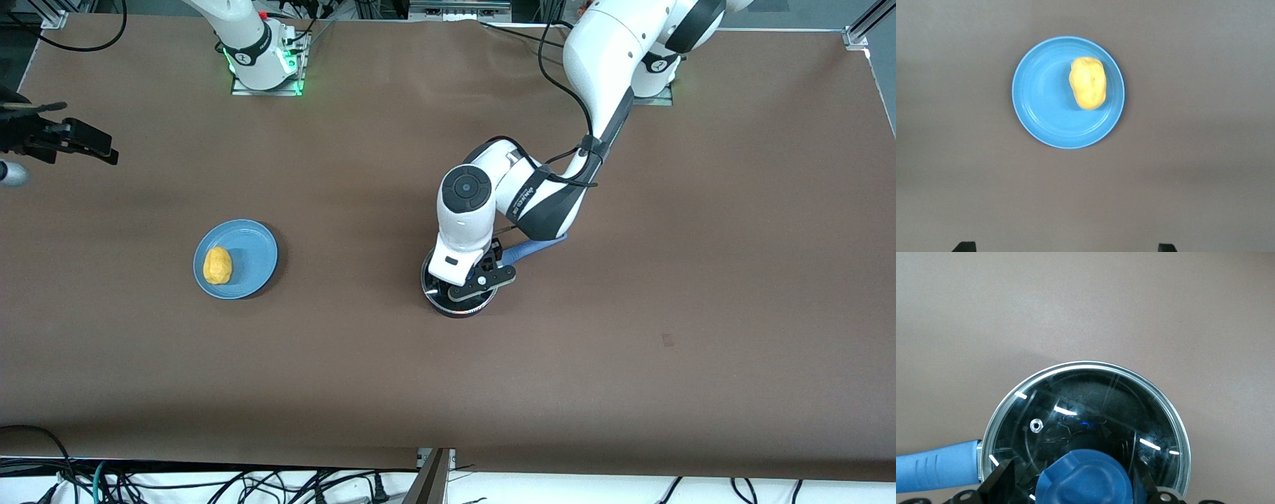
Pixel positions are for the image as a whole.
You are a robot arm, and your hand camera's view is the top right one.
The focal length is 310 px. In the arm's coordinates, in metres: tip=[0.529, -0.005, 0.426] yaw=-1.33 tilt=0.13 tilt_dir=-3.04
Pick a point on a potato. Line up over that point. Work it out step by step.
Potato: at (1087, 82)
Spot straight below the gripper: (1086, 116)
Offset right in the image ≈ 0.003 m
Offset up in the image ≈ 0.065 m
Image right, in the arm's axes = (cos(yaw), sin(yaw)) = (cos(-1.33), sin(-1.33)) = (0.238, -0.971)
Image up, in the arm's axes = (-sin(yaw), cos(yaw)) = (0.971, 0.238)
Move = offset right × image right + offset up × image up = 0.003 × (0.238, -0.971) + 0.065 × (0.971, 0.238) = (0.064, 0.013) m
New position = tip + move = (0.529, -0.005) + (0.064, 0.013) = (0.593, 0.008) m
Distance to move = √(0.064² + 0.013²) = 0.065 m
Lined up already (within 0.02 m)? 0.065 ≥ 0.02, so no
